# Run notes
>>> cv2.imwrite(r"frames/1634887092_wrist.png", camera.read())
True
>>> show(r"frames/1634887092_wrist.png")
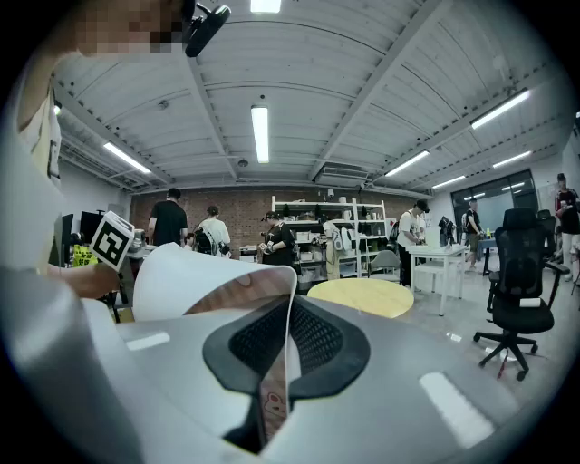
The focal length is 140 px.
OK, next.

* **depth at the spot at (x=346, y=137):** 2.19 m.
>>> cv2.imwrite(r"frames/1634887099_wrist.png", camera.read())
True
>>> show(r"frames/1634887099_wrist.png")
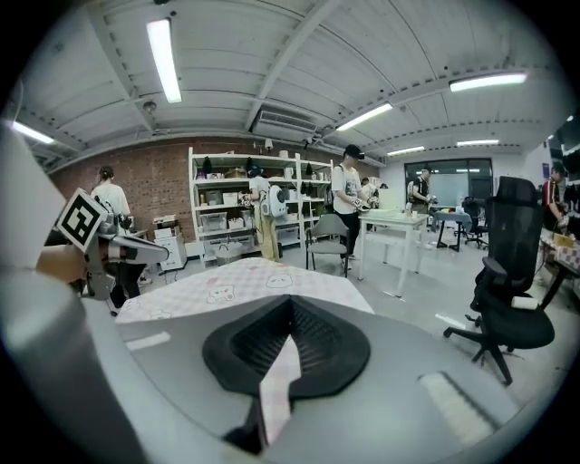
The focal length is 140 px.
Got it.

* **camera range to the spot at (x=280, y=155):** 2.56 m.
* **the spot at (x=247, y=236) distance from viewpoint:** 2.33 m.
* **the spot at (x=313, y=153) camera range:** 3.70 m.
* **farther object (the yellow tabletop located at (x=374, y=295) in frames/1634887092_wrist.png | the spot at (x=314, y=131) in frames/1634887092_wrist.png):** The spot at (x=314, y=131) in frames/1634887092_wrist.png.
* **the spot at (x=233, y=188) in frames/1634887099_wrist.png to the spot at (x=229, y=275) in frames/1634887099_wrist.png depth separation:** 2.08 m.
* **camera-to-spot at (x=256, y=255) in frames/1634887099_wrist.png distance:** 2.42 m.
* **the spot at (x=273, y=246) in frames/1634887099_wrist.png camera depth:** 2.03 m.
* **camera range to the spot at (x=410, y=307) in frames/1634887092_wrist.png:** 0.46 m.
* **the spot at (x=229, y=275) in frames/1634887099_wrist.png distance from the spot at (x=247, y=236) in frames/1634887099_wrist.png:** 1.97 m.
